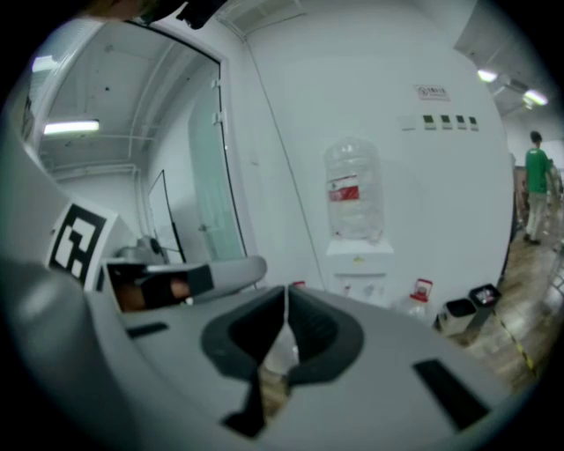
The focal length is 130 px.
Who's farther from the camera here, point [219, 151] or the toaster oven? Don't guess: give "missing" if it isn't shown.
missing
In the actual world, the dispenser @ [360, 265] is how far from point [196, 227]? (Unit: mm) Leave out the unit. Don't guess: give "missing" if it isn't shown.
1683
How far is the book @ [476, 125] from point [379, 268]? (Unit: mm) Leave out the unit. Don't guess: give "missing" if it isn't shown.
missing
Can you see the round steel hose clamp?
No.
